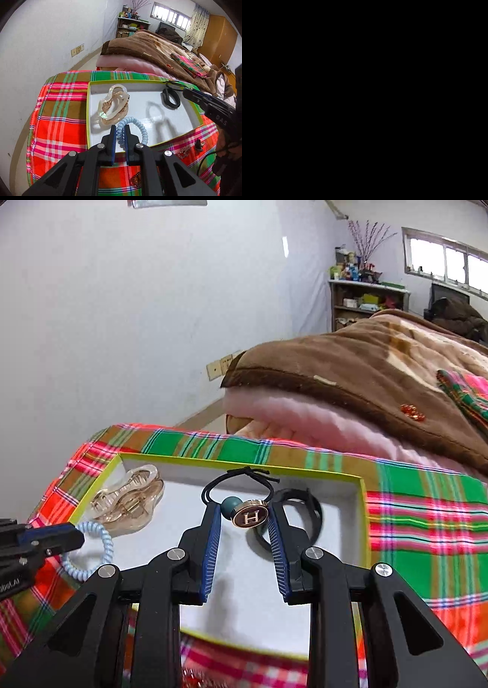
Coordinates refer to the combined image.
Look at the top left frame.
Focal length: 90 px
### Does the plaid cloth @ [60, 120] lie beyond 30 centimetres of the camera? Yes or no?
no

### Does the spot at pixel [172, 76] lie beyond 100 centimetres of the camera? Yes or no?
no

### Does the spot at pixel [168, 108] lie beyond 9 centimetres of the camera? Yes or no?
yes

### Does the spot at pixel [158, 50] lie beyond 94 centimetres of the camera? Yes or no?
no

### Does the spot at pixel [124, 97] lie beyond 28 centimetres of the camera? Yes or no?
no

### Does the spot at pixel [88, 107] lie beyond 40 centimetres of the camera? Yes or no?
no

